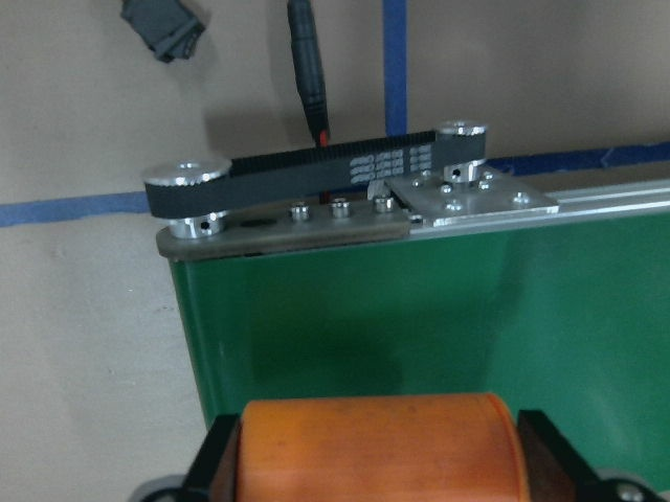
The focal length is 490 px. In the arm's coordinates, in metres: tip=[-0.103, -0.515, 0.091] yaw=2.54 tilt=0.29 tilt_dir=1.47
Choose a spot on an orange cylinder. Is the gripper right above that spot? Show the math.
Orange cylinder: pixel (417, 449)
Where the gripper would land: (362, 383)
Error right in the picture ≈ 0.006 m
Error up in the picture ≈ 0.013 m (measured in the arm's xy plane; from this camera angle, the point appears below the landing spot)
Picture right, in the arm's axes = (cos(yaw), sin(yaw)) = (cos(2.54), sin(2.54)) = (-0.824, 0.566)
Picture up, in the arm's axes = (-sin(yaw), cos(yaw)) = (-0.566, -0.824)
Move = error right * picture right + error up * picture up = 0.006 * (-0.824, 0.566) + 0.013 * (-0.566, -0.824) = (-0.012, -0.007) m
New position = tip + move = (-0.103, -0.515) + (-0.012, -0.007) = (-0.115, -0.522) m
Distance to move = sqrt((-0.012)^2 + (-0.007)^2) = 0.014 m
Lined up (within 0.02 m)? 0.014 < 0.02, so yes
